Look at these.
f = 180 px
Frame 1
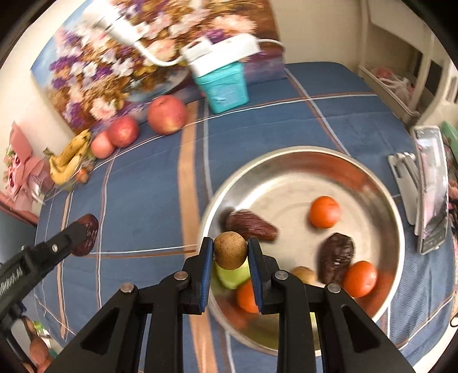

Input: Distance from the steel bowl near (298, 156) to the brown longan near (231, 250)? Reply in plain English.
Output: It comes to 0.144m.
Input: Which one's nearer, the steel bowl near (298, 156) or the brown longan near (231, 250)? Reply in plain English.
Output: Closer: the brown longan
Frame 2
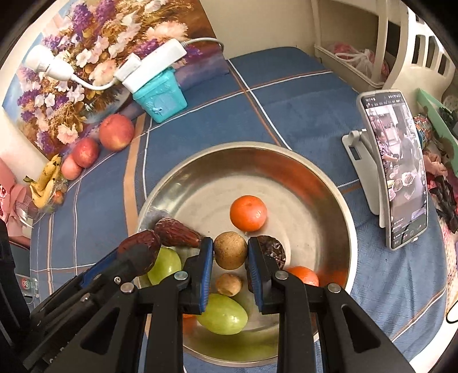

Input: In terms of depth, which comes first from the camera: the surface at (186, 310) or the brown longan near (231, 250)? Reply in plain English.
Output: The surface at (186, 310) sits closer.
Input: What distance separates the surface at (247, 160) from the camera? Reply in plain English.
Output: Somewhere near 0.193m.
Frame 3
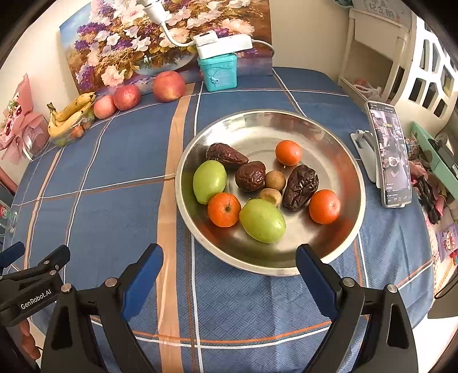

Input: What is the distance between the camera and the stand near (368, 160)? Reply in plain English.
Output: It's roughly 0.220m from the lens.
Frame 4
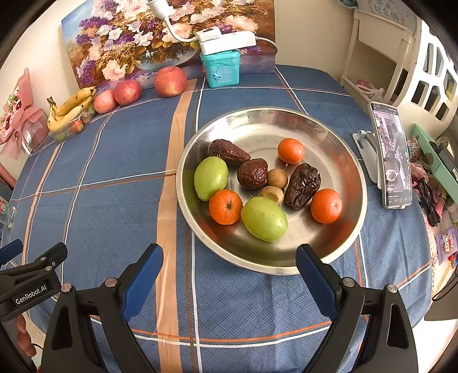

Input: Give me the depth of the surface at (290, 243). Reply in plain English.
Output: 0.179m, roughly.
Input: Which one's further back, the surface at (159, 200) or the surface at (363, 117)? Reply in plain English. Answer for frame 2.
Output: It would be the surface at (159, 200).
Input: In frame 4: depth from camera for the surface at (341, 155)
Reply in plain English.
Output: Its depth is about 0.204m.
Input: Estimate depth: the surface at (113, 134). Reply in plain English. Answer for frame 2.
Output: I'd estimate 0.267m.
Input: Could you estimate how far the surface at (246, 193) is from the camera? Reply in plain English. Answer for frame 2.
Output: Estimated at 0.199m.
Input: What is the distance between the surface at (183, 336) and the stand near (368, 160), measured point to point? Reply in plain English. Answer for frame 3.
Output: They're about 0.360m apart.
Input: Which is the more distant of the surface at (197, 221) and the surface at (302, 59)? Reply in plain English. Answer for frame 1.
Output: The surface at (302, 59).
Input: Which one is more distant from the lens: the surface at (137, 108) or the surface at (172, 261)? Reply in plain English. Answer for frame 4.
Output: The surface at (137, 108) sits farther back.
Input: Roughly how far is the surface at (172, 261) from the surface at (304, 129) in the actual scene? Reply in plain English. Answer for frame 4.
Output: Roughly 0.257m in a straight line.
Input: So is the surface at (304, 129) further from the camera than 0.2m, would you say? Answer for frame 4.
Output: yes
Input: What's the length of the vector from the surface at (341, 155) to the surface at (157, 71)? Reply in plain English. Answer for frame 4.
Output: 0.467m
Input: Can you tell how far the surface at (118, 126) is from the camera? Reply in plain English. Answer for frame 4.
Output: I'd say 0.307m.
